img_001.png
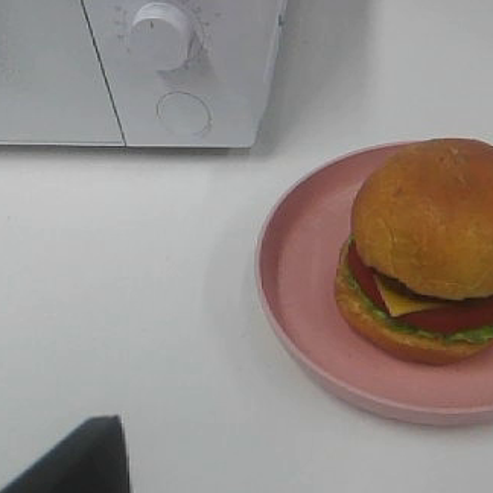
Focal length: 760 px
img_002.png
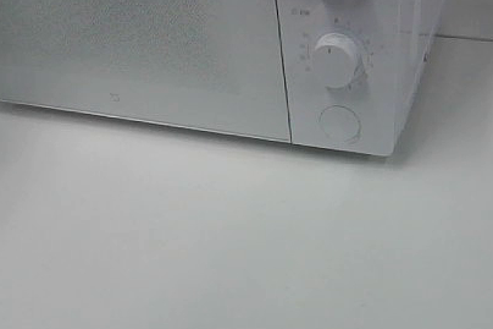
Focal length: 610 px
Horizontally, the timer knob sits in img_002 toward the right.
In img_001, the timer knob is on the left.
